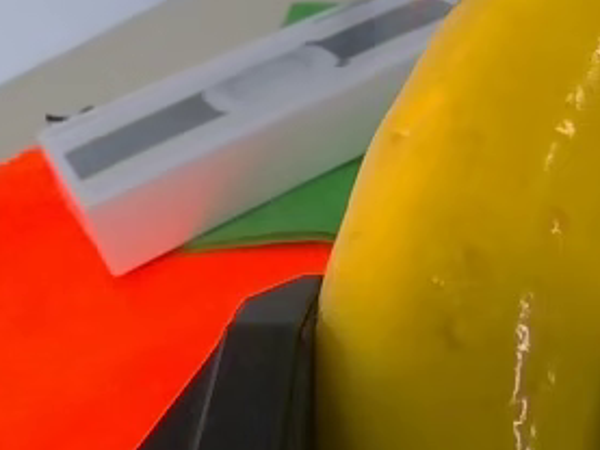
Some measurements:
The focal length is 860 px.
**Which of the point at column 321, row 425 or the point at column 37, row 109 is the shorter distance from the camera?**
The point at column 321, row 425.

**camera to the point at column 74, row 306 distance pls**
32.5 centimetres.

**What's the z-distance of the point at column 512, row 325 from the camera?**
7.4 centimetres.

